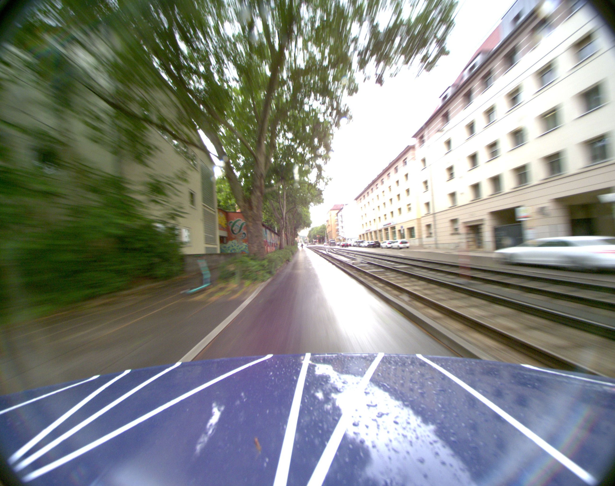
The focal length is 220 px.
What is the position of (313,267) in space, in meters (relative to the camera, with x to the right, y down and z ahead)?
(0.30, 1.55, 15.17)

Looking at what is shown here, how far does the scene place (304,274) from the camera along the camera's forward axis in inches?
464

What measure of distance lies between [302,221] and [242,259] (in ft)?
184

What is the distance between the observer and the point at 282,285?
8886 mm

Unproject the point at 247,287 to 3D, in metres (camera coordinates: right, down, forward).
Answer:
(-2.15, 1.47, 7.60)

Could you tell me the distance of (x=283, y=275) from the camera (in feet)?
37.2

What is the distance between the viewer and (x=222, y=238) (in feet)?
81.4

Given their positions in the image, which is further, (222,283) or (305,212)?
(305,212)

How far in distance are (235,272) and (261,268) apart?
1300 mm

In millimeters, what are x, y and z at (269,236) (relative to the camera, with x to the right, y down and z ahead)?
(-7245, -1619, 39640)

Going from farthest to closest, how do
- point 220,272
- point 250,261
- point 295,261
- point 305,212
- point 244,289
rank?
point 305,212 → point 295,261 → point 250,261 → point 220,272 → point 244,289

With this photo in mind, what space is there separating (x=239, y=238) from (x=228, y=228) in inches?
65.0

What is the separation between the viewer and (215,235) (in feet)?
67.4

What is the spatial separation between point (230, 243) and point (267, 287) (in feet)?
59.7

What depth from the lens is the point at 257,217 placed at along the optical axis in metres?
10.5

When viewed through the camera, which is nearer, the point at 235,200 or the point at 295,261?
the point at 235,200

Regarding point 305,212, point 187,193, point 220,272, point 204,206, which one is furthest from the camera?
point 305,212

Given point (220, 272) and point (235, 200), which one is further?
point (235, 200)

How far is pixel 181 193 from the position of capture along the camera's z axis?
45.0ft

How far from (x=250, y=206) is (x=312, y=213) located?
6809 centimetres

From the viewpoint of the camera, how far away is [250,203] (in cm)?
1042

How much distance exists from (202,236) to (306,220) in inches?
1734

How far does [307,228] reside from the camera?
7732cm
